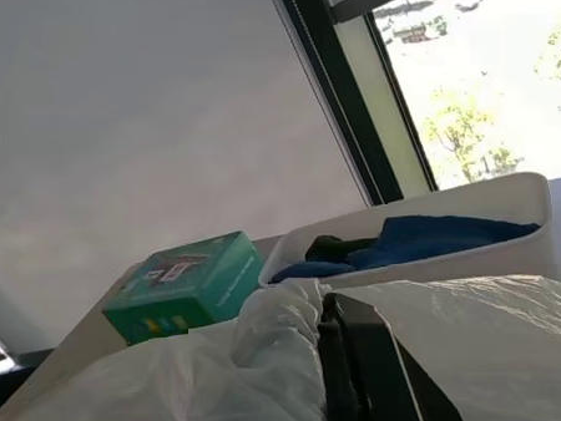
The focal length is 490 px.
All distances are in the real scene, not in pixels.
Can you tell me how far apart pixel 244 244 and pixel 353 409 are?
1.757 ft

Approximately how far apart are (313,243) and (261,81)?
397 mm

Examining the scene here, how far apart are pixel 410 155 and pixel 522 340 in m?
0.86

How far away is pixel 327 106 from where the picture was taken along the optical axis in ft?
2.53

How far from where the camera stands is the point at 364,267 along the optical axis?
44.7cm

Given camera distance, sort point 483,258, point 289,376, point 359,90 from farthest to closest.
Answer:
point 359,90, point 483,258, point 289,376

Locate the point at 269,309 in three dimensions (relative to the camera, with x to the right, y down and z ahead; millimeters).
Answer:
(-2, 19, 91)

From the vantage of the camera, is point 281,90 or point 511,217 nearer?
point 511,217

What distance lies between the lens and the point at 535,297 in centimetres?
12.4

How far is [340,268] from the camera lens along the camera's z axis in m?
0.44

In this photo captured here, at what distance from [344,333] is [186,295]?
1.538ft

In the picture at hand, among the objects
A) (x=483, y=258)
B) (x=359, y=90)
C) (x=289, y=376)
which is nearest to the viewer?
(x=289, y=376)

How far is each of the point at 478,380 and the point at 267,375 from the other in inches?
1.99

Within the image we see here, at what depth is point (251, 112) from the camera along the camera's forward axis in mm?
849

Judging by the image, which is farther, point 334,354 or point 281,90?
point 281,90

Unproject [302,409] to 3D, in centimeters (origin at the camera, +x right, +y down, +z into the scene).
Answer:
(0.3, 2.8, 6.7)

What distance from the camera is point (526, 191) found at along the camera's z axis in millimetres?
453

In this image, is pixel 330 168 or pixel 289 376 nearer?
pixel 289 376

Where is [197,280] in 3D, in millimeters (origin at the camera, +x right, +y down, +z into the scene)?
(-92, 79, 541)

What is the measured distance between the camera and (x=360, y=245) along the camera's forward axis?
0.50 m

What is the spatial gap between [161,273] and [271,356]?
550 mm

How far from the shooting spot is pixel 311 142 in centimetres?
85.1

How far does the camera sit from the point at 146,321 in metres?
0.56
